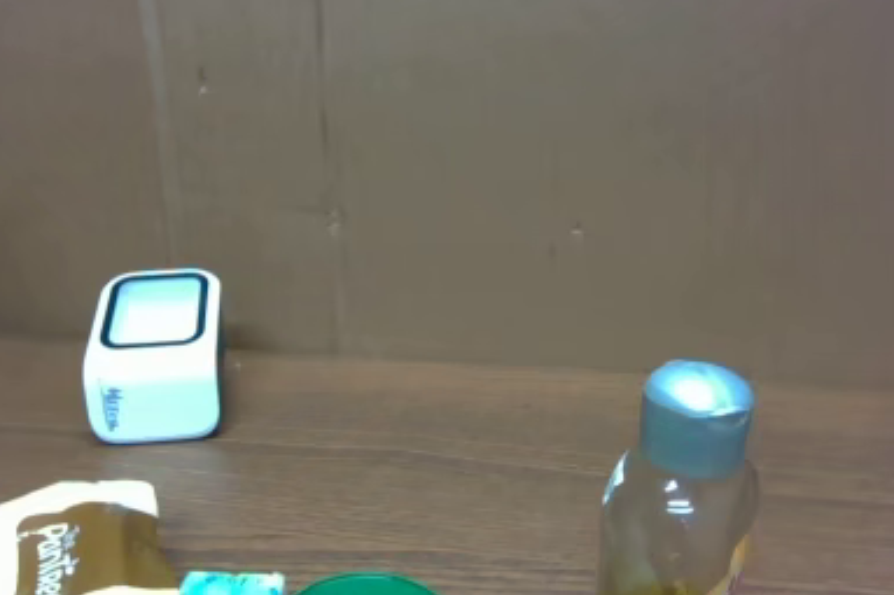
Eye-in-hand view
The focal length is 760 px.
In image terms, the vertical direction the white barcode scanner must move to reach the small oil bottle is down.
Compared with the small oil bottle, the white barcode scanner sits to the left in the photo.
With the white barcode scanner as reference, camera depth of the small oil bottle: closer.
